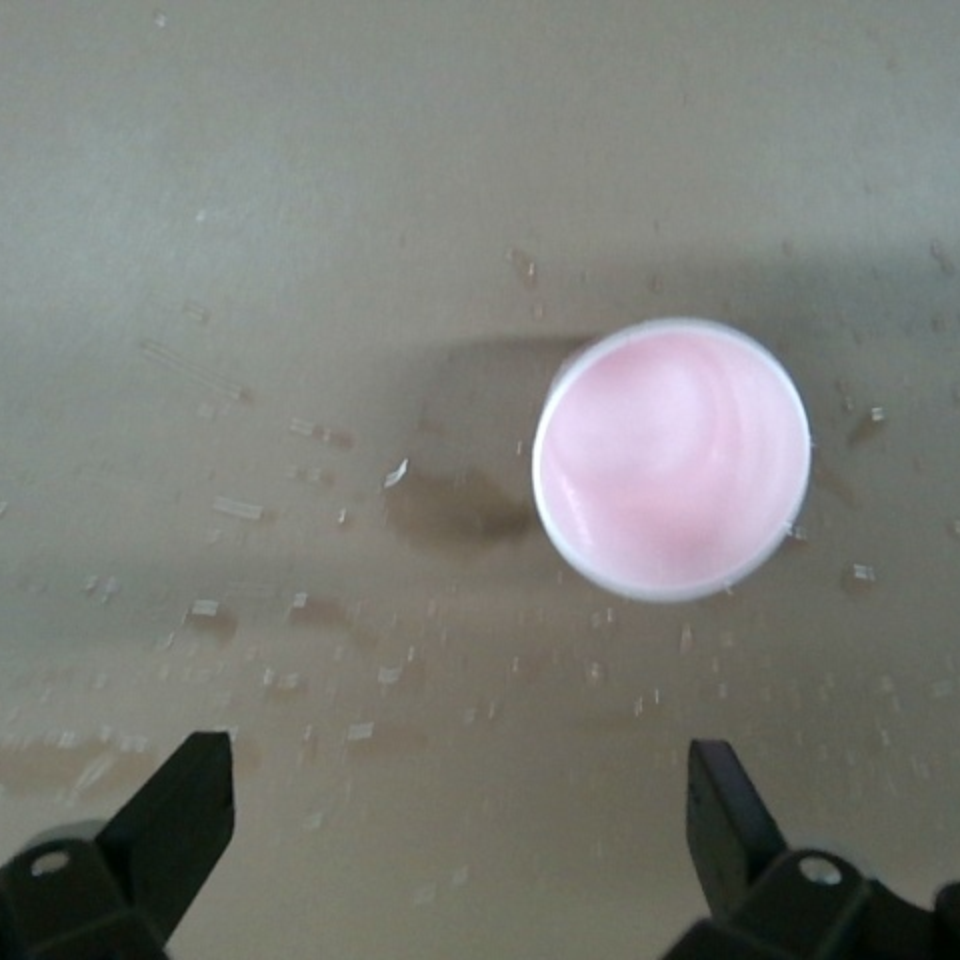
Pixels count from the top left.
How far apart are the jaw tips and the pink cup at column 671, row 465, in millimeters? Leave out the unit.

153

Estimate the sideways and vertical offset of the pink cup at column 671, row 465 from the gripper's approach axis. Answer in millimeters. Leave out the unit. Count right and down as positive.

68, -60

